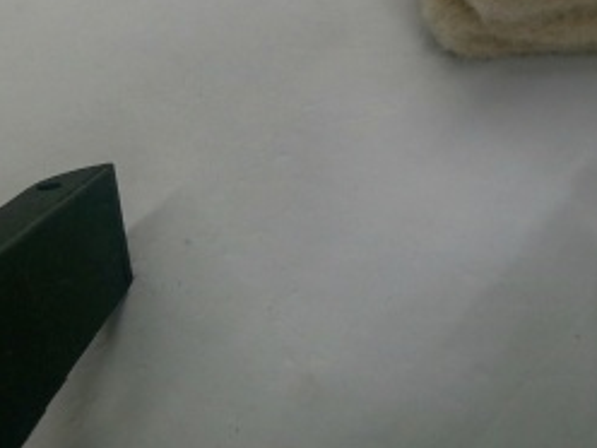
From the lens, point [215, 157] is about 0.10m away.
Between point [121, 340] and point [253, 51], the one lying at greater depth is point [253, 51].
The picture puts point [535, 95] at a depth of 0.11m.
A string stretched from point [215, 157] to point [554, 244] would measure 0.07m.
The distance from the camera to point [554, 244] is 0.09m.
